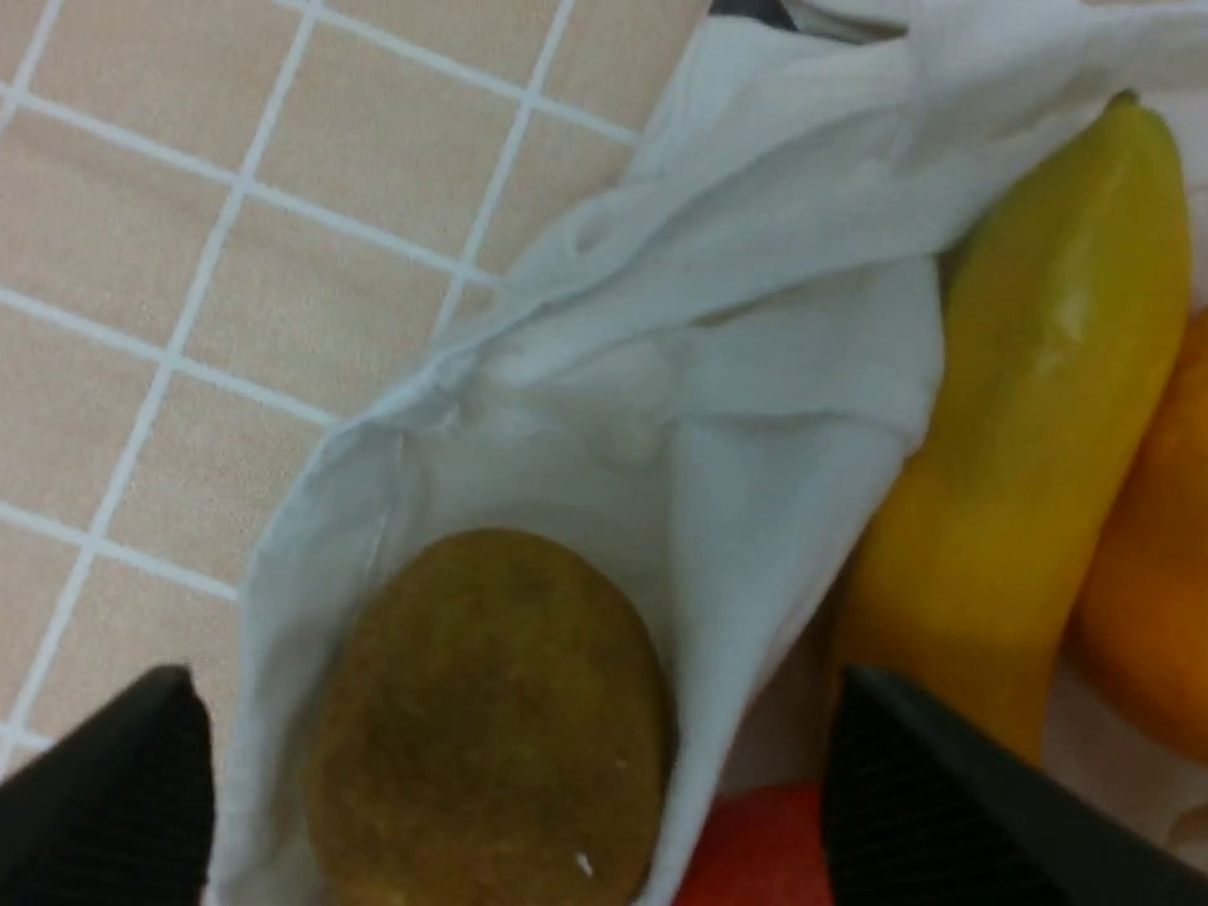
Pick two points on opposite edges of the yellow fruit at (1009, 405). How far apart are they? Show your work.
Physical size ≈ 2.9 cm
Endpoints: (941, 383), (1136, 448)
Size in the image = √((1136 − 941)² + (448 − 383)²) = 206 px
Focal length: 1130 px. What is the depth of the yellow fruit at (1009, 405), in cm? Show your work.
Distance = focal length × physical size / size in the image = 1130 × 2.9 / 206 = 15.9 cm
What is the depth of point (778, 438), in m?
0.166
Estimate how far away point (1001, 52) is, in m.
0.153
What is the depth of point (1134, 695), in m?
0.186
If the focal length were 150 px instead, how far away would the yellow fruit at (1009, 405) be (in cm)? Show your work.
Distance = focal length × physical size / size in the image = 150 × 2.9 / 206 = 2.1 cm
